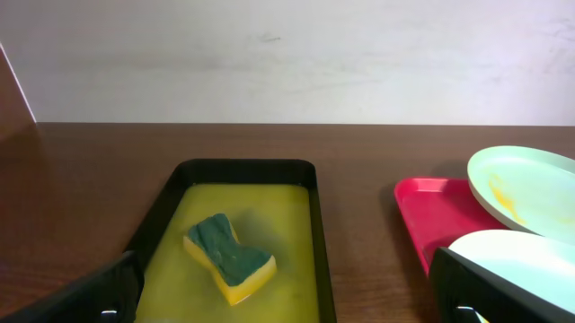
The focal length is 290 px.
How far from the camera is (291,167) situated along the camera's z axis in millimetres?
411

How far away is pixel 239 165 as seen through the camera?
1.365 feet

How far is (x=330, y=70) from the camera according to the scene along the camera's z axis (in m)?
0.581

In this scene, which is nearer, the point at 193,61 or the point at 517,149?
the point at 517,149

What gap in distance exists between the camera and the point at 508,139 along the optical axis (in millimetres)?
569

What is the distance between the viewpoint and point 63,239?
33.4cm

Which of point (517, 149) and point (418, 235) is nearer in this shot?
point (418, 235)

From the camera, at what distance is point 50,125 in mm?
634

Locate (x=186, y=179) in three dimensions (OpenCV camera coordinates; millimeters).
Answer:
(-145, 25, 413)

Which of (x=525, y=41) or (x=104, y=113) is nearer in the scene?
(x=525, y=41)

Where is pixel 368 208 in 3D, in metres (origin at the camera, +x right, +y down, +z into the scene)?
(0.105, 0.061, 0.382)

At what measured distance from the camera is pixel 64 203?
39.4cm

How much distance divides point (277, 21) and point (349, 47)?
0.145 metres

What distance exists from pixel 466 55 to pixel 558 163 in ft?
0.841

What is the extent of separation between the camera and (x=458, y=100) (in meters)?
0.603

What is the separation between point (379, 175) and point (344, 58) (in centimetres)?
25.3

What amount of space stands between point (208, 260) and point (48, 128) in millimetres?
578

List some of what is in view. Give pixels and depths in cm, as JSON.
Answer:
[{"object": "sponge", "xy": [228, 257], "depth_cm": 27.5}]
